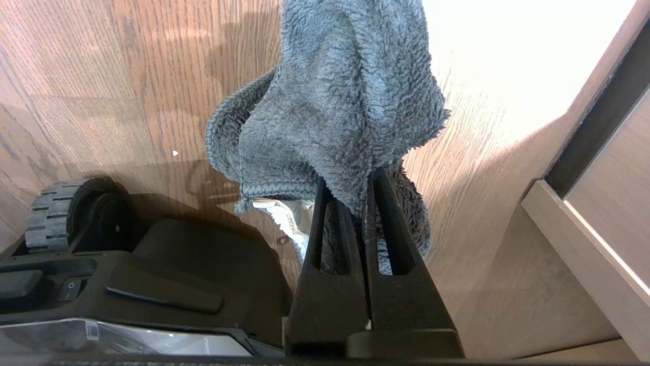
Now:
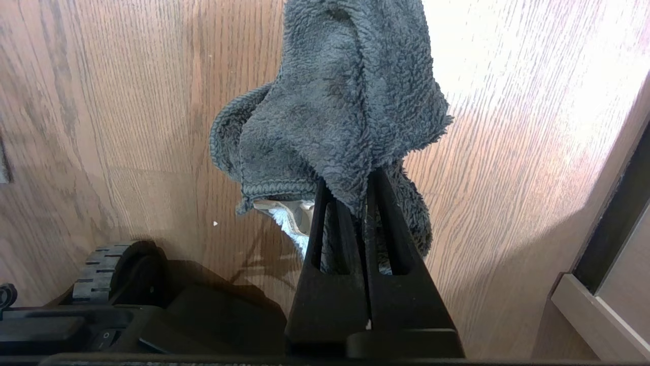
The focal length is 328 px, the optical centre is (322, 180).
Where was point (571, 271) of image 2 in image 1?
[543, 177]
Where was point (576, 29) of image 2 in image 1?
out of view
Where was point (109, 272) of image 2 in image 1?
[63, 217]
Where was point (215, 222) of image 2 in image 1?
[175, 152]
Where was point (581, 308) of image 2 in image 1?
[549, 211]
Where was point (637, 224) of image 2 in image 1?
[617, 130]
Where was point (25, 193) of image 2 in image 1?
out of view
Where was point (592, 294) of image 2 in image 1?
[561, 198]
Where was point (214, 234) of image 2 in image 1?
[176, 164]
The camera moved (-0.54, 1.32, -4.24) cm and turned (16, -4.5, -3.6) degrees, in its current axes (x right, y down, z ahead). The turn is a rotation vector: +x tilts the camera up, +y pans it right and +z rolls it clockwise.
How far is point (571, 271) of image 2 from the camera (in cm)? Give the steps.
Match in image 1: (543, 177)
Lens distortion: too large to triangulate
Depth by eye ~ 55.2 cm
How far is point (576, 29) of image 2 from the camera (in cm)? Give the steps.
Match in image 1: out of view, so can't triangulate
Depth by eye ~ 41.1 cm
